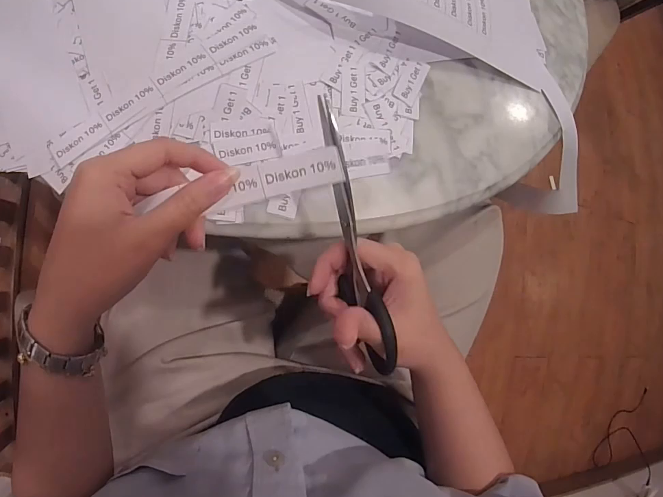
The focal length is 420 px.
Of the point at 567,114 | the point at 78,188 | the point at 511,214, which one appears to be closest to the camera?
the point at 78,188

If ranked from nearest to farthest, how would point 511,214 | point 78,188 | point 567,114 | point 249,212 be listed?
1. point 78,188
2. point 249,212
3. point 567,114
4. point 511,214

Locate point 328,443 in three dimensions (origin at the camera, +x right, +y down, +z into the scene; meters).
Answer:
(0.003, 0.135, 0.274)

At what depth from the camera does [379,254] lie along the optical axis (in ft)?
0.773

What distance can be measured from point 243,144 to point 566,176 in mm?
307

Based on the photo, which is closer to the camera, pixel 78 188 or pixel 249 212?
pixel 78 188

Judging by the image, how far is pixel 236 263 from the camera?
0.403 m

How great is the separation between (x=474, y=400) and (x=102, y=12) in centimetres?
37.1

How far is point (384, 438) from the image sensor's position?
1.039ft

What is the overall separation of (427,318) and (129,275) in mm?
170

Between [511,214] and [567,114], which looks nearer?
[567,114]

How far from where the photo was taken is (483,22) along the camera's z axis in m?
0.279

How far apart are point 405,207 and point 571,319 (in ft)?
3.938

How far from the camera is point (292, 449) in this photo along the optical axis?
0.236m

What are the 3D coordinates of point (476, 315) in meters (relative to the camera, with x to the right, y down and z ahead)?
(0.152, 0.065, 0.413)

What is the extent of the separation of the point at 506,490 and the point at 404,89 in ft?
0.977

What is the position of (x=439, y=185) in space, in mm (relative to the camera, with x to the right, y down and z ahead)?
(76, -43, 283)

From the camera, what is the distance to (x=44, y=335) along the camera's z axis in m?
0.159

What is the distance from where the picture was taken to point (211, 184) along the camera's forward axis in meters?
0.191

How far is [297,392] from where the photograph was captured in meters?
0.309

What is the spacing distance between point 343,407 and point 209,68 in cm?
26.8

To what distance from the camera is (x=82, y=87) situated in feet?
0.741
